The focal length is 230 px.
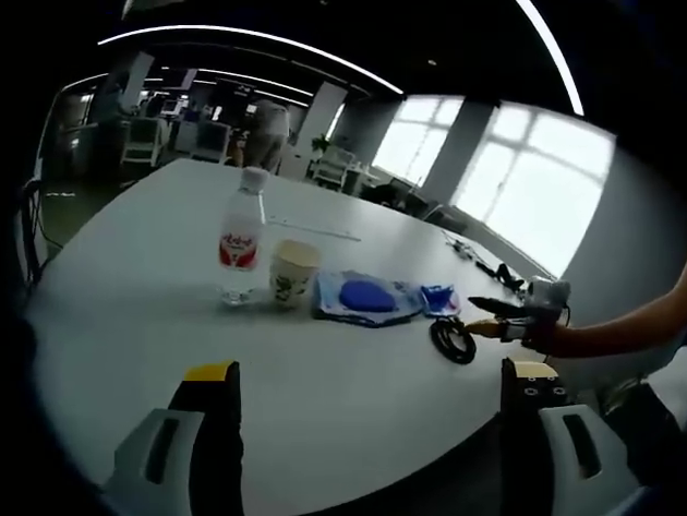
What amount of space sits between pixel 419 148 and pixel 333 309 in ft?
12.209

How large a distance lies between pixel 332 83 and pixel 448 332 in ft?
19.188

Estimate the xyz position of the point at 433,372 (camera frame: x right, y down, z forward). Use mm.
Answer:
(133, 173, 299)

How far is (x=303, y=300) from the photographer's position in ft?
1.154

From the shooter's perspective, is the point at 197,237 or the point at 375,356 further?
the point at 197,237

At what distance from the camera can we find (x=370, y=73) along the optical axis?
3.212 meters

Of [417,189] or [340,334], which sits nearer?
[340,334]

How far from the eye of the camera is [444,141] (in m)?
2.839

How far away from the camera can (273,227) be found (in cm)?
54.4

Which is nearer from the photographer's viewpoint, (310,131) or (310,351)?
(310,351)

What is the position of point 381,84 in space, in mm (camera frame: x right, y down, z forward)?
(706, -3744, 3895)

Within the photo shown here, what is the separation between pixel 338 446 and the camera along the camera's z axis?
6.57 inches

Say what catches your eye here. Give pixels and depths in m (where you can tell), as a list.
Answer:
- clear water bottle (242, 239)
- coiled black cable (453, 338)
- blue plastic pouch (366, 296): 0.404 m
- small blue packet (440, 299): 0.485 m
- white table (156, 324)
- paper cup (292, 272): 0.289 m

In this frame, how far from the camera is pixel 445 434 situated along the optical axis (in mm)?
201

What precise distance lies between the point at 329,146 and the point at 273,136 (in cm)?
102.9

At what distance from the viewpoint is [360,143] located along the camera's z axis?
476.5 cm

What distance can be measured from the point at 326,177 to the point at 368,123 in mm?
2466

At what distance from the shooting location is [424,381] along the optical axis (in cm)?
28.0
